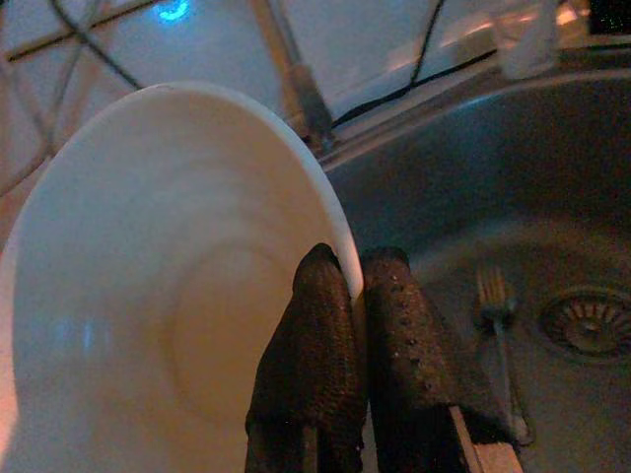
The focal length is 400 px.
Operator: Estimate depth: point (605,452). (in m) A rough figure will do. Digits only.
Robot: 0.30
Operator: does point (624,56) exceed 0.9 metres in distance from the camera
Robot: no
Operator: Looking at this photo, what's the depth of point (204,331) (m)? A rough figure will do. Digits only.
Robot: 0.16
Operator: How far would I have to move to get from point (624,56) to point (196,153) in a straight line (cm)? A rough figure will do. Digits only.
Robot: 41
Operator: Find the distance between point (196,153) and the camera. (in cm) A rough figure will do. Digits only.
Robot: 13
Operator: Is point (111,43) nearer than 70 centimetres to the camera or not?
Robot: yes
